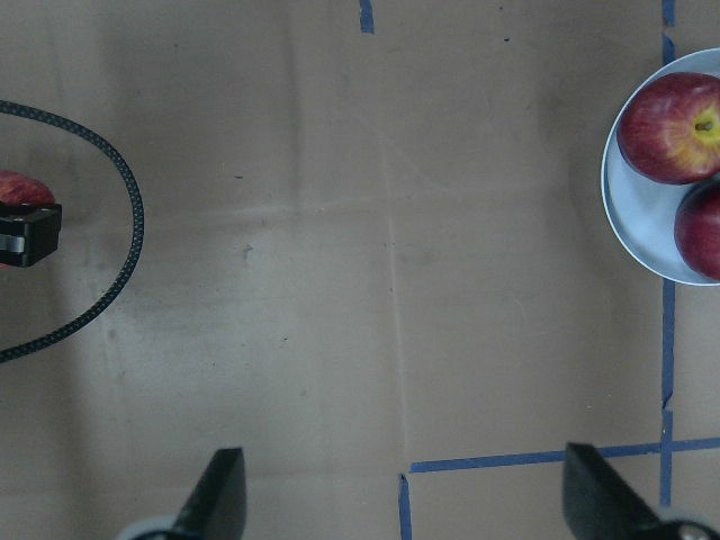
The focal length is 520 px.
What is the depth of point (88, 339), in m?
0.453
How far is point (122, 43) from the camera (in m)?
0.413
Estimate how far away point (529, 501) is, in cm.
47.9
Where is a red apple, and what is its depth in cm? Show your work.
Position in the image: (668, 128)
Endpoints: (668, 74), (668, 182)
Span in the image = 182 - 74 = 108 px
True span ~ 7.6 cm
Depth = focal length * true span / span in the image = 520 * 7.6 / 108 = 36.6 cm
